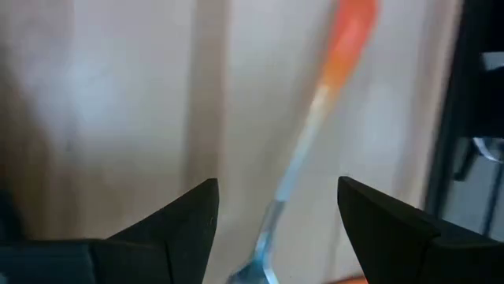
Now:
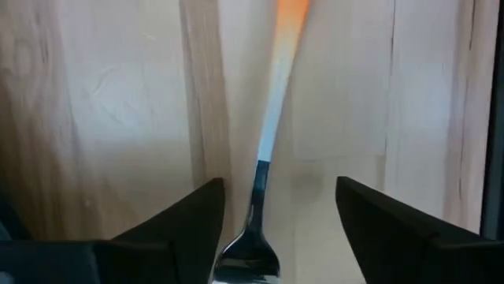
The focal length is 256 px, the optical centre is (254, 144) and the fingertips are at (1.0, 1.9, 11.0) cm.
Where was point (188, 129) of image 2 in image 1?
[184, 136]
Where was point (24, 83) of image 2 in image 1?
[25, 63]
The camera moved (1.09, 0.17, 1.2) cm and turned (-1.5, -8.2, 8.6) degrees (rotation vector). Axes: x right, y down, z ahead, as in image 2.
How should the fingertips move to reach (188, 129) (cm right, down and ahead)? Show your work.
Same point in image 1: (184, 136)
Lens distortion: small
Corrected for the turn = (184, 136) rotated by (1.5, 8.2, -8.6) degrees = (221, 137)
Shift in x = 221 - 188 = 33 px
Pixels from centre = 221 - 254 = -33 px
Depth = (focal length * move right - pixels from centre * move ahead) / shift = (256 * 1.09 - (-33) * 1.2) / 33 = (279.04 - (-39.6)) / 33 = 318.64 / 33 = 9.7 cm
Right of the camera = (x - centre x) * depth / focal length = (188 - 254) * 9.7 / 256 = -2.5 cm
Down from the camera = (y - centre y) * depth / focal length = (129 - 144) * 9.7 / 256 = -0.6 cm
Offset = (right, down, depth) - fingertips = (-2.5, -0.6, 9.7) - (1.0, 1.9, 11.0) = (-3.5, -2.5, -1.3) cm
Would closing now pinch that exact spot? no
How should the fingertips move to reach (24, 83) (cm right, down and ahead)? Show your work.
Same point in image 1: (25, 63)
Lens distortion: small
Corrected for the turn = (25, 63) rotated by (1.5, 8.2, -8.6) degrees = (74, 94)
Shift in x = 74 - 24 = 50 px
Pixels from centre = 74 - 254 = -180 px
Depth = (focal length * move right - pixels from centre * move ahead) / shift = (256 * 1.09 - (-180) * 1.2) / 50 = (279.04 - (-216)) / 50 = 495.04 / 50 = 9.9 cm
Right of the camera = (x - centre x) * depth / focal length = (24 - 254) * 9.9 / 256 = -8.9 cm
Down from the camera = (y - centre y) * depth / focal length = (83 - 144) * 9.9 / 256 = -2.4 cm
Offset = (right, down, depth) - fingertips = (-8.9, -2.4, 9.9) - (1.0, 1.9, 11.0) = (-9.9, -4.3, -1.1) cm
Would closing now pinch that exact spot? no
